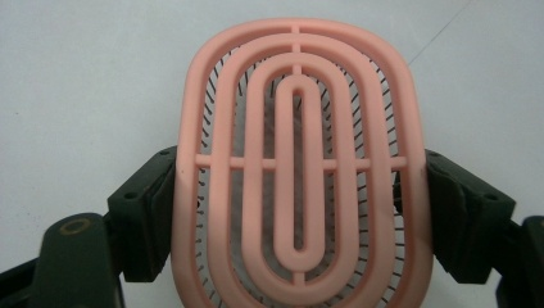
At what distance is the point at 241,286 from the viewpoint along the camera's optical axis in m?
0.07

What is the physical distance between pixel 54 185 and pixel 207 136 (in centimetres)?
6.8

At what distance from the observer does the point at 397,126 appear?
79mm

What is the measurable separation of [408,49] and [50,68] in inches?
6.72

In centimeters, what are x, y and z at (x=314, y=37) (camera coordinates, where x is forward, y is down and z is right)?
(9.0, -3.8, 1.4)

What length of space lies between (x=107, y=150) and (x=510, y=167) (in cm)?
17.5

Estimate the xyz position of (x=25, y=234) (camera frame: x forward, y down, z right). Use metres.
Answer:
(0.110, 0.031, -0.097)

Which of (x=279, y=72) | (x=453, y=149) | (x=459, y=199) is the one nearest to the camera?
(x=459, y=199)

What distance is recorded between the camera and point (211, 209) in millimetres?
72

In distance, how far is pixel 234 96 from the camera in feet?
0.28

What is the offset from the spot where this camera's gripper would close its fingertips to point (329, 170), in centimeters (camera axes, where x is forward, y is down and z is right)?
(-3.3, -0.4, 0.7)

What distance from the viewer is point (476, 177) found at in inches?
2.73

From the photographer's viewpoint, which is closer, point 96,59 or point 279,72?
point 279,72

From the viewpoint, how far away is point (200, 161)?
75mm

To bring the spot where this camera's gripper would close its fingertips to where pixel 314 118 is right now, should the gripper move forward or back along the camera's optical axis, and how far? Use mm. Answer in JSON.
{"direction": "back", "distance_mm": 30}

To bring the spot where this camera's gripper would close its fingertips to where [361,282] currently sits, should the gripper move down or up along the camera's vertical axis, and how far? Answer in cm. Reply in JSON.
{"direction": "down", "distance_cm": 2.5}

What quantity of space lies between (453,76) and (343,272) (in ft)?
0.37

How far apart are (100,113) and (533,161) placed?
192 millimetres

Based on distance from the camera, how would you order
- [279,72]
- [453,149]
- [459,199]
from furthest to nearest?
1. [453,149]
2. [279,72]
3. [459,199]

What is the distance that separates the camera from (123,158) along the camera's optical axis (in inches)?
4.66

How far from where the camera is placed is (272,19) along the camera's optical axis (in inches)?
3.72

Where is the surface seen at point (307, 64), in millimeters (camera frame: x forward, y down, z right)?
(87, -28, 11)

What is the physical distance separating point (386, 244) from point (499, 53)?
0.13 metres

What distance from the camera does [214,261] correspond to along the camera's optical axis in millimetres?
71

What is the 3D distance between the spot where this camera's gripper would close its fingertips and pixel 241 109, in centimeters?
3.4

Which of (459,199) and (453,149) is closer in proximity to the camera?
(459,199)
